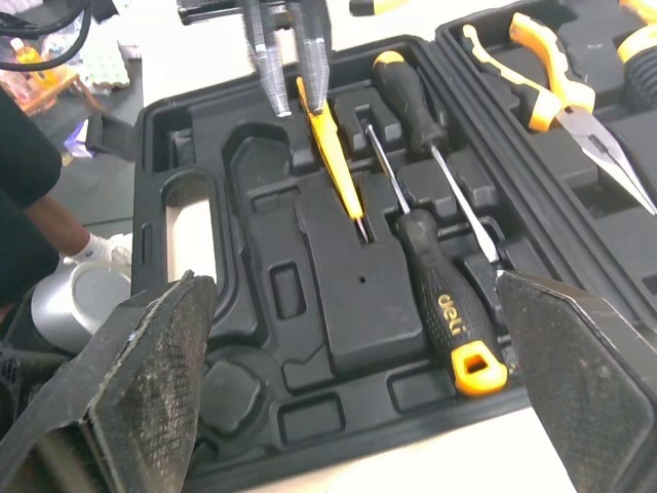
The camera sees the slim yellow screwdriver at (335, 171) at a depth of 208 millimetres.
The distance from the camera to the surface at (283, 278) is 198 millimetres.
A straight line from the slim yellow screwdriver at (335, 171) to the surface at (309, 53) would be 56 millimetres long.
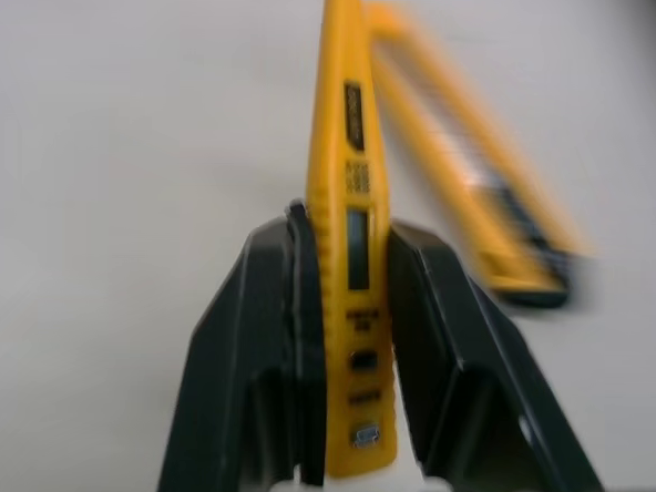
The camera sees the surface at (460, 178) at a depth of 153 millimetres.
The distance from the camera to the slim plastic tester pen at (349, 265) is 83 millimetres.
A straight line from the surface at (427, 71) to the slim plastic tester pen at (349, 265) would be 111 millimetres long.
